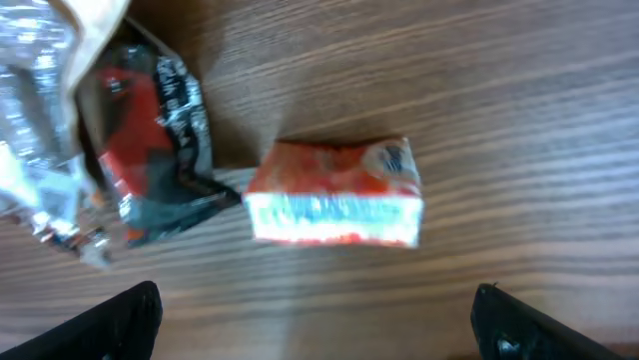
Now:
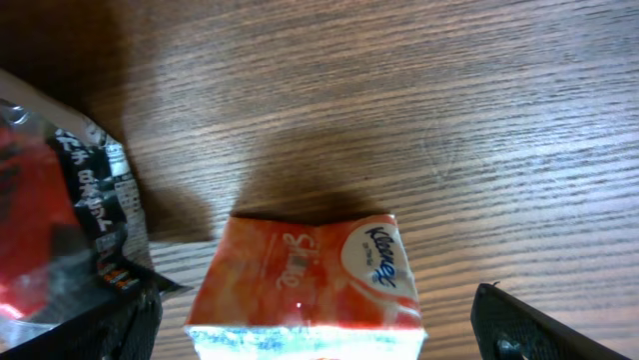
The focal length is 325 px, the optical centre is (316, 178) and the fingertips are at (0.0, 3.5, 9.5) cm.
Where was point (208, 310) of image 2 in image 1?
[260, 185]
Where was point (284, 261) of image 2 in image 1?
[316, 163]
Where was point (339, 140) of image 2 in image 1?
[360, 72]
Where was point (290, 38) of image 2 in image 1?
out of view
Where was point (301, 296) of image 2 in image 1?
[327, 179]
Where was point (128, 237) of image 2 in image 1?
[199, 156]
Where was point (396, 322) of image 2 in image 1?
[399, 191]
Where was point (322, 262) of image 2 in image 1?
[346, 163]
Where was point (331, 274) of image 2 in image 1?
[352, 168]
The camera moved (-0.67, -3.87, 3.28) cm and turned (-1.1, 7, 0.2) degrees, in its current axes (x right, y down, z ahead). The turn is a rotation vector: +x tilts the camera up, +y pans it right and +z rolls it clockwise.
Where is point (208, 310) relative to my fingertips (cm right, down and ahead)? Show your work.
Match in image 1: (260, 185)
Lens distortion: small
Without the rotation = (260, 185) rotated by (1.1, -7, -0.2) degrees = (218, 179)
Parallax in y = 179 - 310 = -131 px
Pixels from centre = 179 - 178 = 1 px
Depth = (focal length * move down - pixels from centre * move ahead) / parallax = (325 * (-3.87) - 1 * 3.28) / (-131) = (-1257.75 - 3.28) / (-131) = -1261.03 / (-131) = 9.6 cm
Right of the camera = (x - centre x) * depth / focal length = (208 - 316) * 9.6 / 325 = -3.2 cm
Down from the camera = (y - centre y) * depth / focal length = (310 - 178) * 9.6 / 325 = 3.9 cm
From the fingertips = (right, down, depth) - fingertips = (-3.2, 3.9, 9.6) - (0.0, 3.5, 9.5) = (-3.2, 0.4, 0.1) cm
Between the fingers? maybe
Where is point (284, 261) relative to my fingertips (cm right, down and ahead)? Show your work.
Match in image 1: (316, 163)
Lens distortion: small
Without the rotation = (316, 163) rotated by (1.1, -7, -0.2) degrees = (276, 157)
Parallax in y = 157 - 261 = -104 px
Pixels from centre = 157 - 178 = -21 px
Depth = (focal length * move down - pixels from centre * move ahead) / parallax = (325 * (-3.87) - (-21) * 3.28) / (-104) = (-1257.75 - (-68.88)) / (-104) = -1188.87 / (-104) = 11.4 cm
Right of the camera = (x - centre x) * depth / focal length = (284 - 316) * 11.4 / 325 = -1.1 cm
Down from the camera = (y - centre y) * depth / focal length = (261 - 178) * 11.4 / 325 = 2.9 cm
From the fingertips = (right, down, depth) - fingertips = (-1.1, 2.9, 11.4) - (0.0, 3.5, 9.5) = (-1.1, -0.6, 1.9) cm
Between the fingers? no
